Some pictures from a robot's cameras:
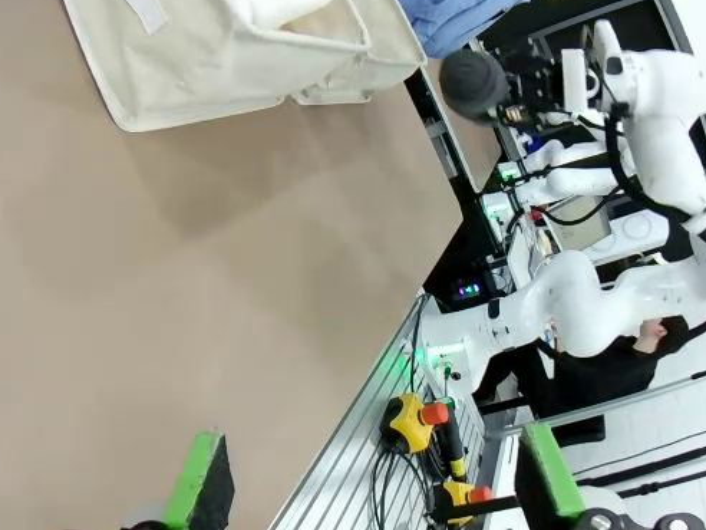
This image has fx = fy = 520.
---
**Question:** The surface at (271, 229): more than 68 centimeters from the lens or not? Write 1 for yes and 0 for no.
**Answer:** 0

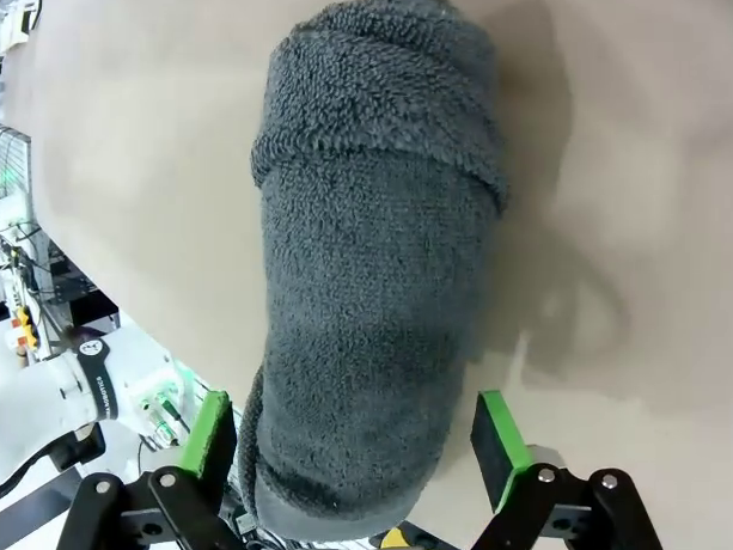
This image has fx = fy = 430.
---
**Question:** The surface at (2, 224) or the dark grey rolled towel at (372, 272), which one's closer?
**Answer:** the dark grey rolled towel at (372, 272)

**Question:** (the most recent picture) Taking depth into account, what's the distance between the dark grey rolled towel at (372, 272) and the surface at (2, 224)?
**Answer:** 173.1 centimeters

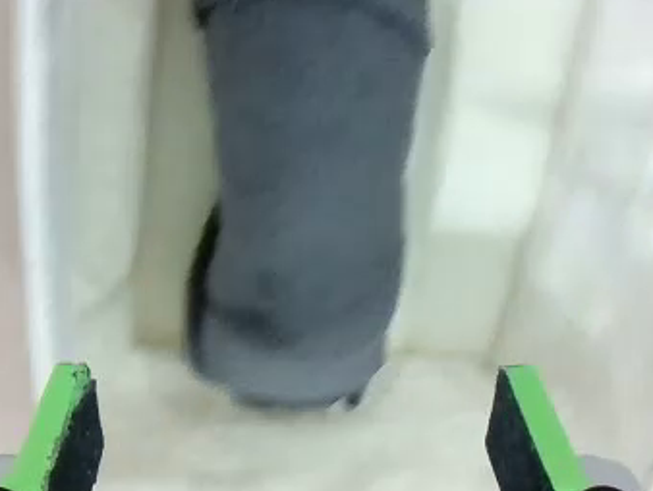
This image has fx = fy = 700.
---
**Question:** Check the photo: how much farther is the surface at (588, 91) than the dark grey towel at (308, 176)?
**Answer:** 5.7 centimeters

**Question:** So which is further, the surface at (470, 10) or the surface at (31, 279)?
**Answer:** the surface at (470, 10)

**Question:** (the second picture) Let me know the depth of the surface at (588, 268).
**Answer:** 13.9 centimeters

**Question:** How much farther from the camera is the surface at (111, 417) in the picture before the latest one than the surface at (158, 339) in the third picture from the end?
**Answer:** 18.2 centimeters

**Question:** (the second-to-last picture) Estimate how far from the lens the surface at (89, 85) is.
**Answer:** 33.6 centimeters

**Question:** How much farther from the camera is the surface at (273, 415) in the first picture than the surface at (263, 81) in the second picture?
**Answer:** 21.8 centimeters

